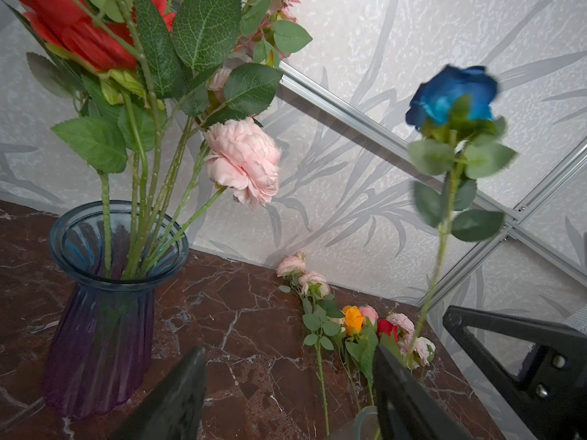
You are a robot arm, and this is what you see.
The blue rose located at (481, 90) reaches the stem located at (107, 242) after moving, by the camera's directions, 0.30 metres to the left, 0.10 metres down and 0.07 metres forward.
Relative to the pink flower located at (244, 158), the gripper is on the right.
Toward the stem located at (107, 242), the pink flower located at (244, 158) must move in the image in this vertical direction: down.
